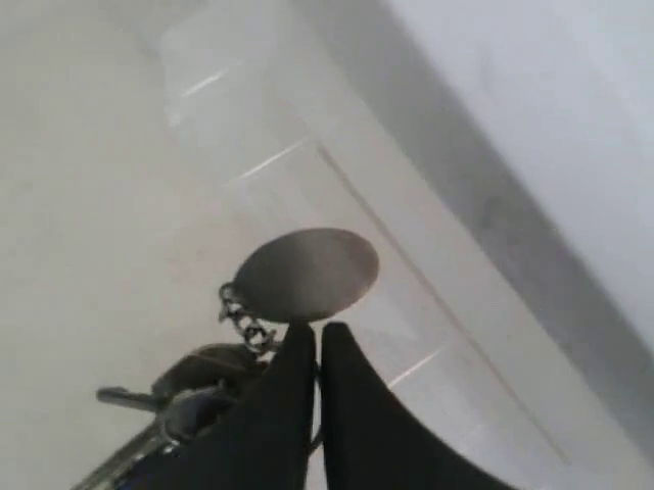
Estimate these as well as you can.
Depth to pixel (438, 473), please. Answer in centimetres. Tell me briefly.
Somewhere near 6.3 centimetres.
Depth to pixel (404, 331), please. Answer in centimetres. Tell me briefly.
Somewhere near 29.8 centimetres.
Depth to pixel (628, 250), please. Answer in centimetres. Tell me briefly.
Somewhere near 7.0 centimetres.
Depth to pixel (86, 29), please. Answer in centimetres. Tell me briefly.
Somewhere near 28.4 centimetres.
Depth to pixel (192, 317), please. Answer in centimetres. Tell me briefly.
Somewhere near 27.6 centimetres.
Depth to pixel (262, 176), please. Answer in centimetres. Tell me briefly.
Somewhere near 29.5 centimetres.
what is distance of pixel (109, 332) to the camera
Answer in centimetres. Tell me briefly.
Depth: 26.4 centimetres.
